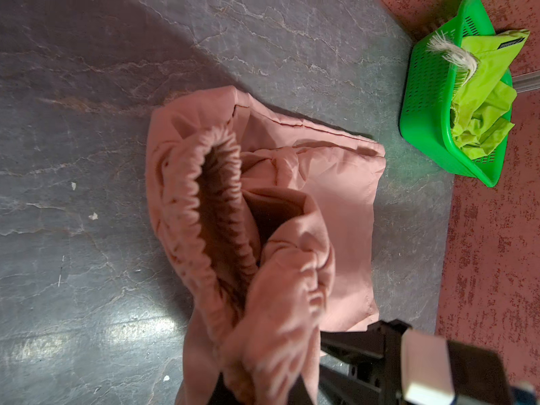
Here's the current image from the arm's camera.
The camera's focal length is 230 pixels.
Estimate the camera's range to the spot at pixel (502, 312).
approximately 0.656 m
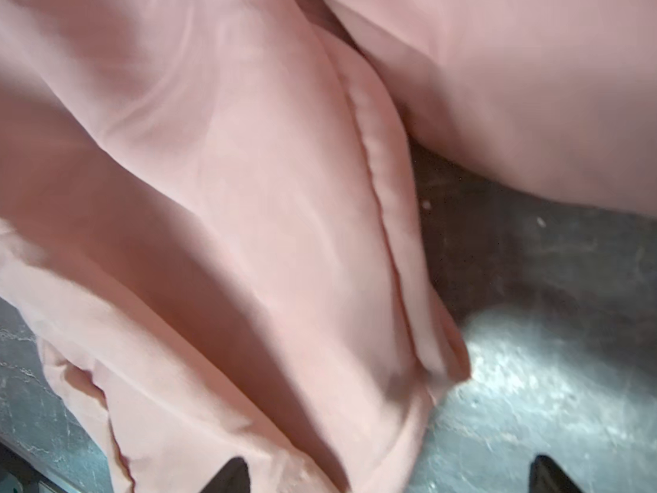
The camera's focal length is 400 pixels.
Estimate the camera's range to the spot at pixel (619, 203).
approximately 0.106 m
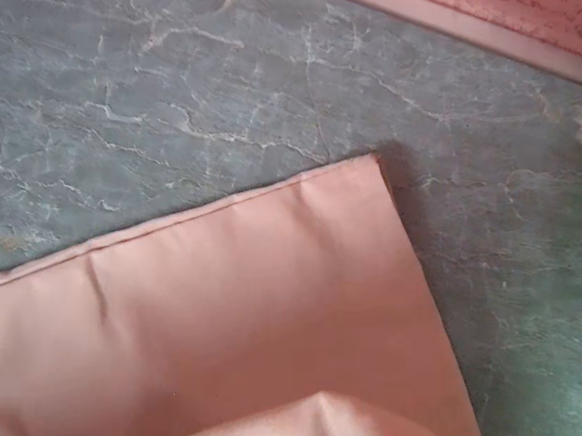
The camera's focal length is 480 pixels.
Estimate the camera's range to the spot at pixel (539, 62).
approximately 0.332 m
